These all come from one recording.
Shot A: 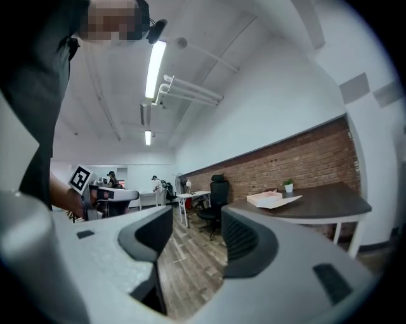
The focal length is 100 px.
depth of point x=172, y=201 around 13.7 feet
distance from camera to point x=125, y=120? around 9.6 feet
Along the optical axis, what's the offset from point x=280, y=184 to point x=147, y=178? around 10.4 feet
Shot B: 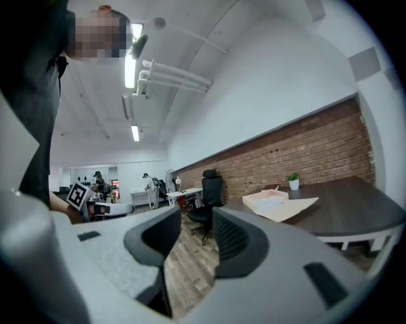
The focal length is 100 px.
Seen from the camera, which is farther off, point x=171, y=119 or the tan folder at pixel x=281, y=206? point x=171, y=119
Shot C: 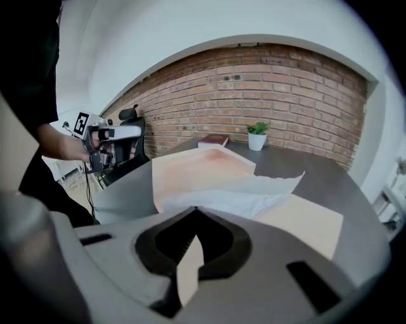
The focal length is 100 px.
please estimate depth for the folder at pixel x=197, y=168 around 1.3 feet
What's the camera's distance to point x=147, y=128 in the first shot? around 11.3 feet
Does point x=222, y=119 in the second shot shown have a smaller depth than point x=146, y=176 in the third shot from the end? yes
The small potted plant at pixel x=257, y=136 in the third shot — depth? around 1.6 feet
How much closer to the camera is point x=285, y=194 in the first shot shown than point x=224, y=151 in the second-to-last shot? 2.8 feet
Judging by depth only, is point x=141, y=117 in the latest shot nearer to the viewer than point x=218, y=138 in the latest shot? no
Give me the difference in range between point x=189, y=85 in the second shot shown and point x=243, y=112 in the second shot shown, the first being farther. around 1.6 feet
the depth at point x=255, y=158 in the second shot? around 4.0 feet
